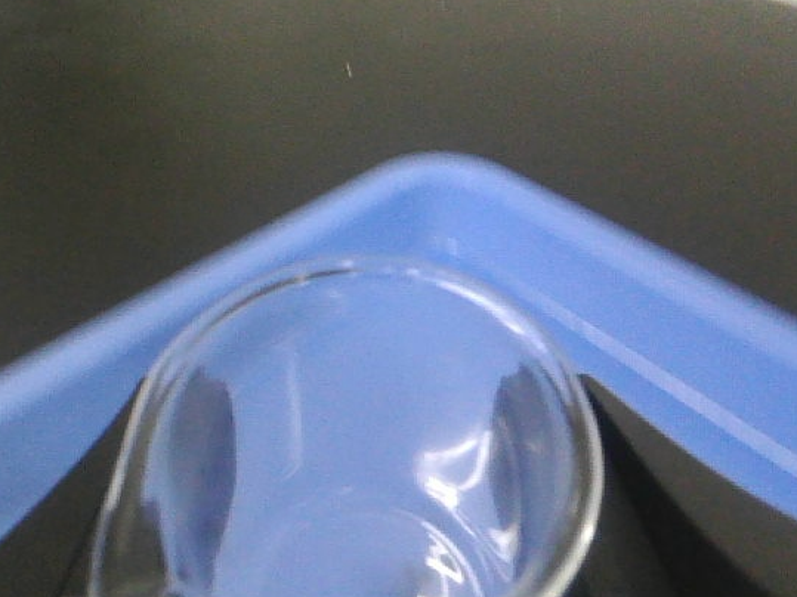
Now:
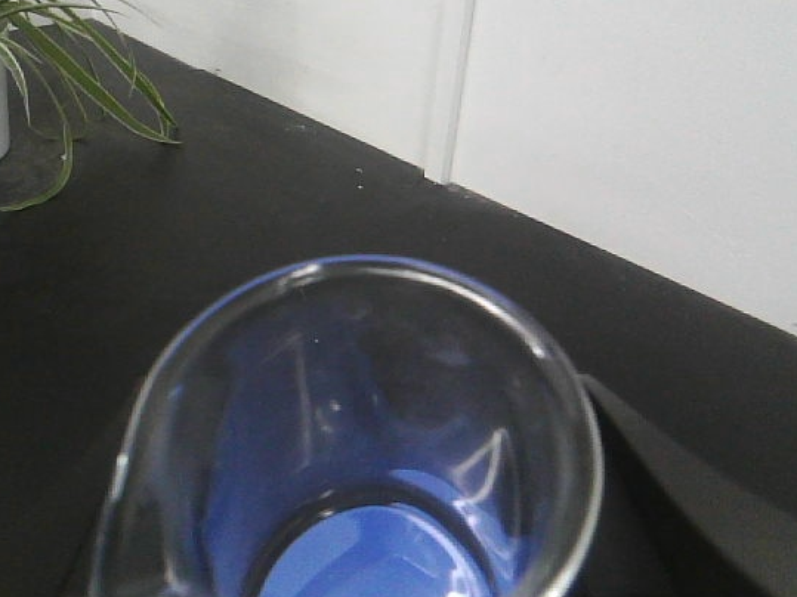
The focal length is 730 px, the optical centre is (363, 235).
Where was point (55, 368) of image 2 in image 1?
[56, 98]
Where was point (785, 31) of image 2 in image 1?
out of view
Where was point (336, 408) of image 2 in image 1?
moved
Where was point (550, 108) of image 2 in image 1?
out of view
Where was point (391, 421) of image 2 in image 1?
moved
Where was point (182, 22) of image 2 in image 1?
out of view
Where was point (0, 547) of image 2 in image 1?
on the gripper
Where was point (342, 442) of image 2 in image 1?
moved
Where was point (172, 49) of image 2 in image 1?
out of view
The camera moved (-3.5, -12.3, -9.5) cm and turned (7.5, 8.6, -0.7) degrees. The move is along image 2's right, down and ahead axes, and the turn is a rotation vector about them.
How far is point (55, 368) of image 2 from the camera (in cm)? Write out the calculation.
Same point in image 1: (56, 98)
Lens distortion: small
With the camera's turn undone = (56, 98) rotated by (-7.5, -8.6, 0.7) degrees = (-75, 184)
Parallax in y = 184 - 368 = -184 px
Pixels from centre = 184 - 235 = -51 px
Depth = (focal length * move down - pixels from centre * move ahead) / parallax = (730 * (-12.3) - (-51) * (-9.5)) / (-184) = (-8979 - 484.5) / (-184) = -9463.5 / (-184) = 51.4 cm
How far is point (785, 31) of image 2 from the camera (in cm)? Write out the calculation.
Same point in image 1: out of view, so can't triangulate
Depth by eye ≈ 53.5 cm
